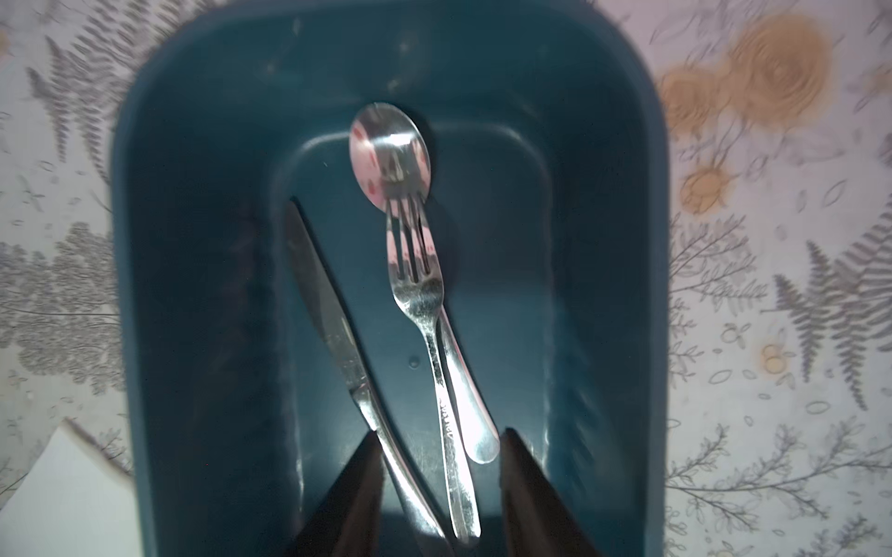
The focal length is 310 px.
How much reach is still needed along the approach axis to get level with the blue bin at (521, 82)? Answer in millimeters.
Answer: 69
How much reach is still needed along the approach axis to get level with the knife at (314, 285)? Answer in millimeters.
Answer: 77
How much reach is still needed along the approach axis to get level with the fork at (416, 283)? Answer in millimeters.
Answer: 68
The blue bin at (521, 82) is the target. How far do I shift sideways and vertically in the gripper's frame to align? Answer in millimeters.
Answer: 31 to the right / 94 up
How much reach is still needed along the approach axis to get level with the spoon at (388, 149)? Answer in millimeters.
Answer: 82
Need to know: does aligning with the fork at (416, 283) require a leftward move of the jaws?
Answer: yes
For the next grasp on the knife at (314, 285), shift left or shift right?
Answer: left
